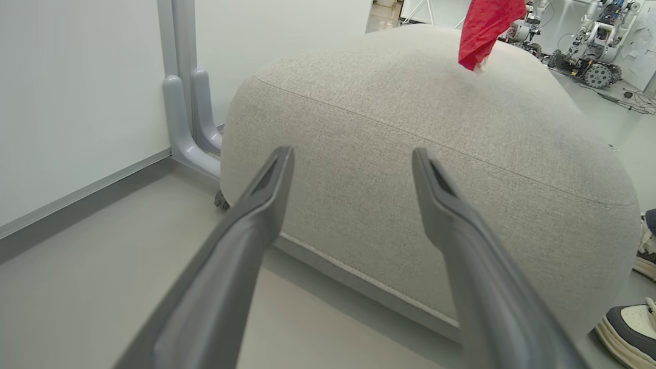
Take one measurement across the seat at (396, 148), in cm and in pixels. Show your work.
Real span ~ 53.0 cm
Opposite edges: (253, 74), (631, 270)
Span in the image = sqrt((631 - 253)**2 + (270 - 74)**2) = 426 px
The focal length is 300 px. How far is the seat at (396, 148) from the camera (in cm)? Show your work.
Depth = focal length * real span / span in the image = 300 * 53.0 / 426 = 37.3 cm
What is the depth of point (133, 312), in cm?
43.1
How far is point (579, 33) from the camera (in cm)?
282.5
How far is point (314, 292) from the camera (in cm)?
52.3
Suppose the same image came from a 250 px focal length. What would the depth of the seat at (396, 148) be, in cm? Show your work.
Depth = focal length * real span / span in the image = 250 * 53.0 / 426 = 31.1 cm
